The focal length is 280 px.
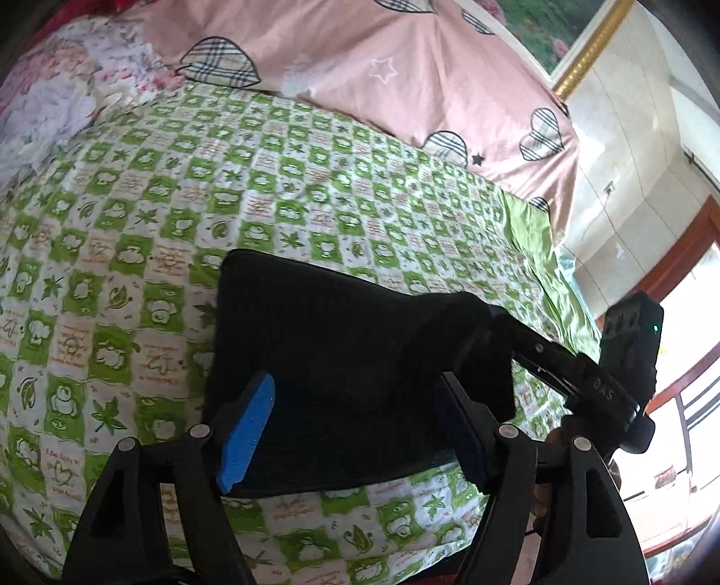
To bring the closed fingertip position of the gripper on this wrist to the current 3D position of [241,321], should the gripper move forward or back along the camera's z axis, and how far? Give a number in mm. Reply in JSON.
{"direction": "forward", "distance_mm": 33}

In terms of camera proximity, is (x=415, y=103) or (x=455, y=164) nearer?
(x=415, y=103)

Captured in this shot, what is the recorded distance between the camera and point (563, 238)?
807 mm

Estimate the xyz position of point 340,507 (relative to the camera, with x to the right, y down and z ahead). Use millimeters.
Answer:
(-9, 146, 159)

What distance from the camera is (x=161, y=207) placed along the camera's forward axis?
0.224m

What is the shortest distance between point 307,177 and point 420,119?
34.4cm

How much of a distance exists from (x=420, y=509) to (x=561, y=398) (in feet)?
1.099

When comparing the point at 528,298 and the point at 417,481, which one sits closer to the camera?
the point at 417,481

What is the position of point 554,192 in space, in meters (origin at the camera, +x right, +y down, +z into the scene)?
(0.706, -0.386, 0.731)

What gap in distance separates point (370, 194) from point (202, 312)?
0.329 m

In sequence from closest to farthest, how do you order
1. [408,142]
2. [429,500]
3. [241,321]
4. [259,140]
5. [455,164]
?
[241,321] → [429,500] → [259,140] → [408,142] → [455,164]

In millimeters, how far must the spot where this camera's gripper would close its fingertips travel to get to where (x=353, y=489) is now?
111

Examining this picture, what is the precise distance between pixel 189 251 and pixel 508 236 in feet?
2.316

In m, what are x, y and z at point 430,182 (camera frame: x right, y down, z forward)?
(0.165, -0.259, 0.541)

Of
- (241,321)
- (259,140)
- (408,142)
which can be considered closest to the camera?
(241,321)

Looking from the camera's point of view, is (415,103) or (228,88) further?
(415,103)

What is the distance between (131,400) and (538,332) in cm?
58.5

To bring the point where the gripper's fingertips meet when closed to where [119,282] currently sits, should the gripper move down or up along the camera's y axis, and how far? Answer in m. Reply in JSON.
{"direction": "up", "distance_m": 0.051}

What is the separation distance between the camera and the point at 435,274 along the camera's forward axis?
391 millimetres

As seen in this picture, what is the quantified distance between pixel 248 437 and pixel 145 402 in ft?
0.385

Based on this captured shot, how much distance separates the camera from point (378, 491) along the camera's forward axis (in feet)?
0.584

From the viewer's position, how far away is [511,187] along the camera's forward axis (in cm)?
71.1

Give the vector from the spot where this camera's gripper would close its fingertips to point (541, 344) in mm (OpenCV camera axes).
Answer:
(124, -7, 20)

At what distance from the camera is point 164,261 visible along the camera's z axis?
201mm

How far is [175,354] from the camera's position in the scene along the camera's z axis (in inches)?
6.61

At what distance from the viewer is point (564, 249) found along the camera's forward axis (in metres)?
1.156

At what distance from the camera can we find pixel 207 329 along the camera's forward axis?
0.632ft
